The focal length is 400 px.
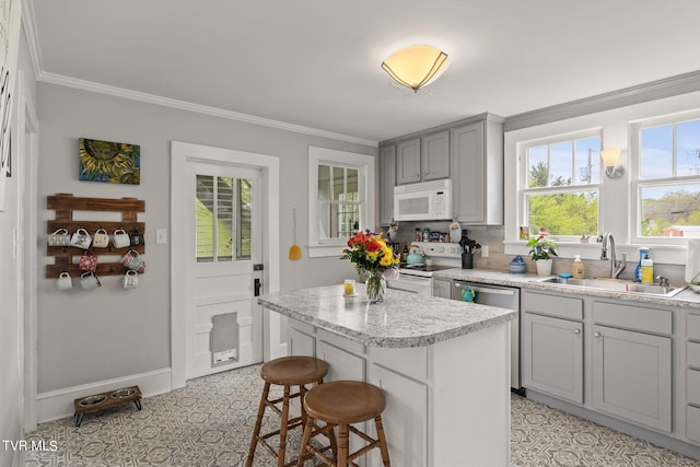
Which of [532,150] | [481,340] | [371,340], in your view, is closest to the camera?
[371,340]

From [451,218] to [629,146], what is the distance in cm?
160

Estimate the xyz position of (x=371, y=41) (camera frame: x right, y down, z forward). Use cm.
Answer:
(12, -111, 229)

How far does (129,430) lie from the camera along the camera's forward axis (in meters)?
2.64

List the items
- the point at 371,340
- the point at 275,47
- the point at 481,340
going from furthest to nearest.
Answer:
the point at 275,47 > the point at 481,340 > the point at 371,340

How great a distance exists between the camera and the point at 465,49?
94.4 inches

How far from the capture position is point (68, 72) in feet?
9.00

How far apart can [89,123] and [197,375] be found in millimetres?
2259

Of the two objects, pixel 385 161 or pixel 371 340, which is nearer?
pixel 371 340

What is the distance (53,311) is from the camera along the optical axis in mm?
2787

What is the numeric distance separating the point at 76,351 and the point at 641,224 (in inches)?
173

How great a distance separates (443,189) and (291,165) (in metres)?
1.58

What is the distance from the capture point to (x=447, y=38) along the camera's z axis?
2.27 m

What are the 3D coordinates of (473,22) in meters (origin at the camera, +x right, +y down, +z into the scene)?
(0.65, -1.11, 2.10)

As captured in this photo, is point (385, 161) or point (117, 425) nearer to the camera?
point (117, 425)

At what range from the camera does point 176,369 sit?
3.31 m

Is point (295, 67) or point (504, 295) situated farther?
point (504, 295)

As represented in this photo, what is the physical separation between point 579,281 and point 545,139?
1330 millimetres

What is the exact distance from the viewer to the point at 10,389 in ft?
6.04

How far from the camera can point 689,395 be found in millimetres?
2340

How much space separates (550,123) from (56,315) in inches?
167

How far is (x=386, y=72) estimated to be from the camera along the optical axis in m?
2.60

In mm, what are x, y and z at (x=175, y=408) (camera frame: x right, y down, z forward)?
(-1303, 1307, 2963)
